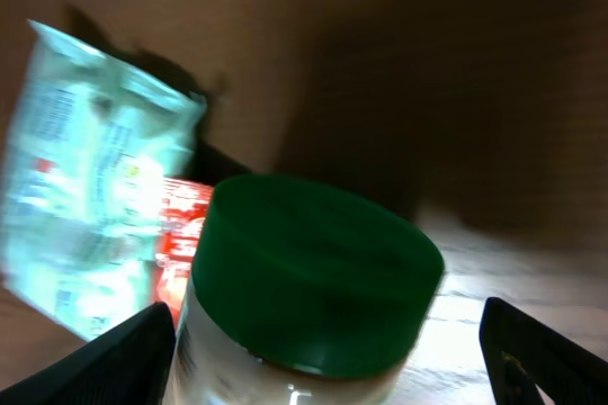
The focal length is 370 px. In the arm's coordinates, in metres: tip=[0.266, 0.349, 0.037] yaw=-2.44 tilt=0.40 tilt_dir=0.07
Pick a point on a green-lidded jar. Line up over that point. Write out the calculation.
Green-lidded jar: pixel (270, 316)
Going straight down, the gripper lands at: (320, 334)
Gap right in the image ≈ -0.004 m
Gap up in the image ≈ 0.014 m
Image right, in the arm's axes = (cos(yaw), sin(yaw)) = (cos(-2.44), sin(-2.44)) = (-0.764, -0.645)
Image up, in the arm's axes = (-sin(yaw), cos(yaw)) = (0.645, -0.764)
Move = gap right × image right + gap up × image up = -0.004 × (-0.764, -0.645) + 0.014 × (0.645, -0.764) = (0.012, -0.008) m
Target = tip + move = (0.266, 0.349) + (0.012, -0.008) = (0.278, 0.341) m
Length of the move = √(0.012² + (-0.008)²) = 0.014 m
Lined up to begin with (within 0.02 m)? 0.014 < 0.02, so yes
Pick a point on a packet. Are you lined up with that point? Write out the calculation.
Packet: pixel (103, 124)
Going straight down, the gripper lands at: (320, 334)
Gap right in the image ≈ -0.093 m
Gap up in the image ≈ 0.054 m
Image right, in the arm's axes = (cos(yaw), sin(yaw)) = (cos(-2.44), sin(-2.44)) = (-0.764, -0.645)
Image up, in the arm's axes = (-sin(yaw), cos(yaw)) = (0.645, -0.764)
Move = gap right × image right + gap up × image up = -0.093 × (-0.764, -0.645) + 0.054 × (0.645, -0.764) = (0.106, 0.019) m
Target = tip + move = (0.266, 0.349) + (0.106, 0.019) = (0.372, 0.368) m
Length of the move = √(0.106² + 0.019²) = 0.108 m
Lined up (within 0.02 m)? 0.108 ≥ 0.02, so no
